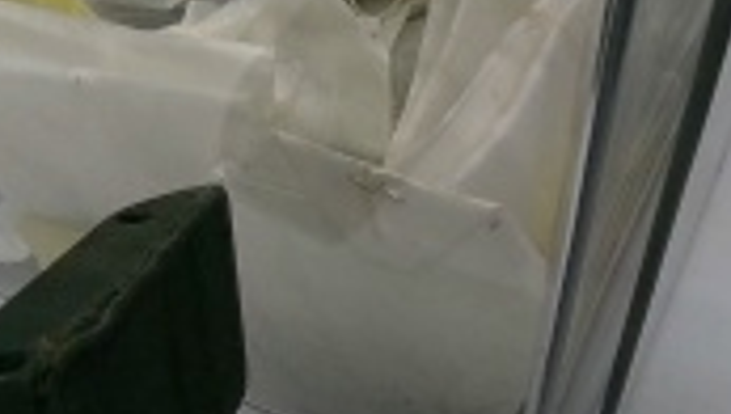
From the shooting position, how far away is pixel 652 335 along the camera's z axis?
15.4 centimetres

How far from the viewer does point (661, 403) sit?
0.15 m

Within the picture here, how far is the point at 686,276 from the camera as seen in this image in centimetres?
16.2

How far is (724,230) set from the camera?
6.63 inches
